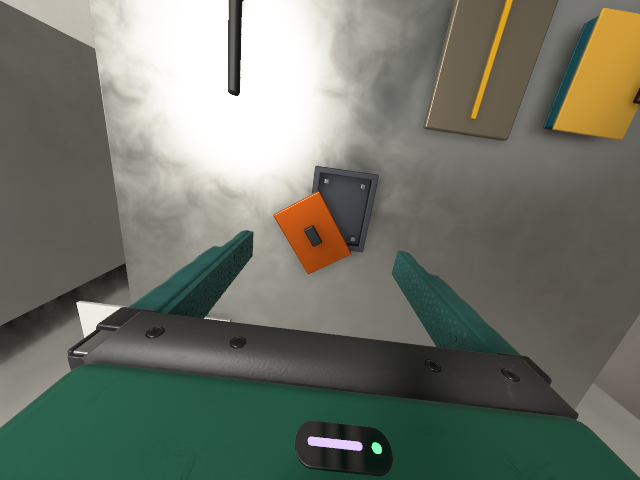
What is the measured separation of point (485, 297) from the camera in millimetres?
443

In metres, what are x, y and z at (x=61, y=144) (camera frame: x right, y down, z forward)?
(-0.857, -0.317, 0.760)

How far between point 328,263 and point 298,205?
110 mm

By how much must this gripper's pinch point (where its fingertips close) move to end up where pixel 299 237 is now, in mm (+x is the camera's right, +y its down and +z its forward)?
(-38, -16, 169)

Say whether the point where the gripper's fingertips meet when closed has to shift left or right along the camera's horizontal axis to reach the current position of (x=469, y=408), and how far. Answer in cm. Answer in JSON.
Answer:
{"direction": "right", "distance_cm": 3.3}

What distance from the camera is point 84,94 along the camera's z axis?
2.659 ft

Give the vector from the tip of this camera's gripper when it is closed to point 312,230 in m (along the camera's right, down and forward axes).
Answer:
(-0.016, -0.027, 0.157)

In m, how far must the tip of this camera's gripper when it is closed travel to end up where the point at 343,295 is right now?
0.259

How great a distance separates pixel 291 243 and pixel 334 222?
0.079 m

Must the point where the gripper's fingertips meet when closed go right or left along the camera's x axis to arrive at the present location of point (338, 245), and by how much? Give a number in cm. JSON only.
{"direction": "right", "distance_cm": 2.7}

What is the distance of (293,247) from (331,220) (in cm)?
7.8

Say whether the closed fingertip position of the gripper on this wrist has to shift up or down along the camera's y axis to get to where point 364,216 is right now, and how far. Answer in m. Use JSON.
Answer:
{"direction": "up", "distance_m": 0.051}

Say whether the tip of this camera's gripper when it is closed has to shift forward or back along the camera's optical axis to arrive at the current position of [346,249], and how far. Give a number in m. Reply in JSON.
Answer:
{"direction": "forward", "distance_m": 0.175}

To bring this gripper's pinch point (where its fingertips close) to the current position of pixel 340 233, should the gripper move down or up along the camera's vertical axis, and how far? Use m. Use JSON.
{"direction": "up", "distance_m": 0.023}

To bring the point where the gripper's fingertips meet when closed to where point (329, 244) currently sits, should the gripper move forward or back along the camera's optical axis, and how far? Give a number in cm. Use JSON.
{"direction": "forward", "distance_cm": 17.3}

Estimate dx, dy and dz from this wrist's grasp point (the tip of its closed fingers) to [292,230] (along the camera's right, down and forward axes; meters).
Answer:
(-0.049, -0.028, 0.166)

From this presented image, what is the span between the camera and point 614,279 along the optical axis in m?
0.428

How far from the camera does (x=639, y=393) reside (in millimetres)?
1551

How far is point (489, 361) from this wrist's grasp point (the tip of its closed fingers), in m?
0.146

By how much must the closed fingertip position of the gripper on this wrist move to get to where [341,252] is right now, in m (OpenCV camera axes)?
(0.032, 0.009, 0.177)
